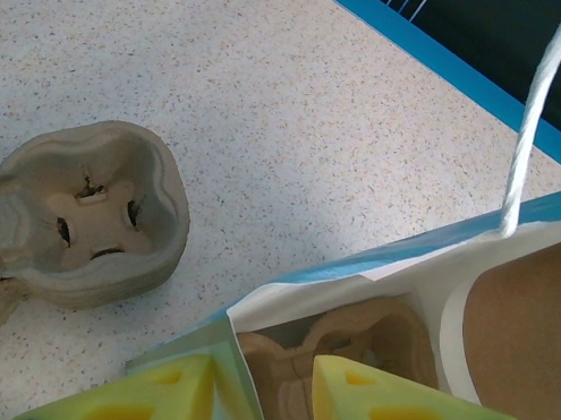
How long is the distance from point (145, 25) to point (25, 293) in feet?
1.004

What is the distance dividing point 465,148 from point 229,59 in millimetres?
280

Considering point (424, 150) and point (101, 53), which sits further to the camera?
point (424, 150)

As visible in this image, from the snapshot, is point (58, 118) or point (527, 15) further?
point (527, 15)

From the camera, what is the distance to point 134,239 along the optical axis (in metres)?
0.293

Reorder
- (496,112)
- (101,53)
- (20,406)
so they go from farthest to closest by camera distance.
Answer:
(496,112), (101,53), (20,406)

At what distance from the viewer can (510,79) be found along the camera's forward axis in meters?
0.570

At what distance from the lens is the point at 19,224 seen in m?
0.239

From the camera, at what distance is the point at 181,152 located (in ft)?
1.302

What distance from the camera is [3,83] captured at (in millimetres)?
371

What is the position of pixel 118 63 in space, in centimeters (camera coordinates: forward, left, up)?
(41.5, 15.5, 14.0)

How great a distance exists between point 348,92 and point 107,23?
0.260 meters

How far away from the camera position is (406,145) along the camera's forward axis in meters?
0.483

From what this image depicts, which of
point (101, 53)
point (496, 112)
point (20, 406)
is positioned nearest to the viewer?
point (20, 406)

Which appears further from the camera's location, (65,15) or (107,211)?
(65,15)

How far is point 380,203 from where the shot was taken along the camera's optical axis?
1.445 feet

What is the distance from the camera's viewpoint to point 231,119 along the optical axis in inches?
16.86

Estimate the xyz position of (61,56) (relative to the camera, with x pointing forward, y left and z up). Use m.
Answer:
(0.399, 0.203, 0.143)

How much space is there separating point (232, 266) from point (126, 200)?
108mm

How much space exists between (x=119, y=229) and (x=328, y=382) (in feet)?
0.812

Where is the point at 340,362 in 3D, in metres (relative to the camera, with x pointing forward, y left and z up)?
(0.084, -0.011, -0.029)

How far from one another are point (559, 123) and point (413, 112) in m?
0.216

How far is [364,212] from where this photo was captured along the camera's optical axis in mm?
430
